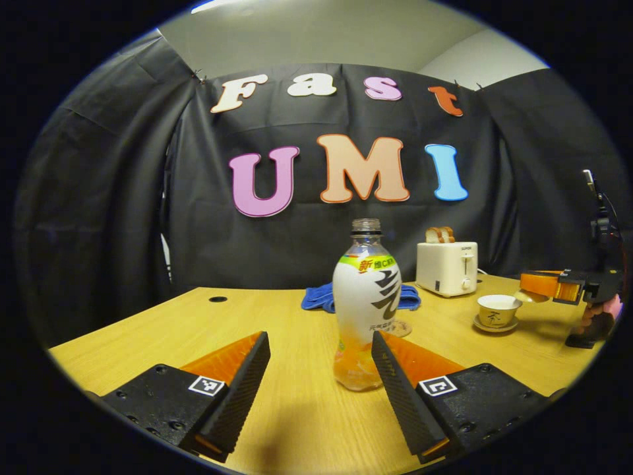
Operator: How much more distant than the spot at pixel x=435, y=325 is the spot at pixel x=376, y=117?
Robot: ~0.488m
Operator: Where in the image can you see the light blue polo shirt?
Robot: I can't tell, because I don't see any light blue polo shirt.
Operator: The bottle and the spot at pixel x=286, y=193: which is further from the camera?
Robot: the spot at pixel x=286, y=193
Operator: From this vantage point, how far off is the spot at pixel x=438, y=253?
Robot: ~0.566m
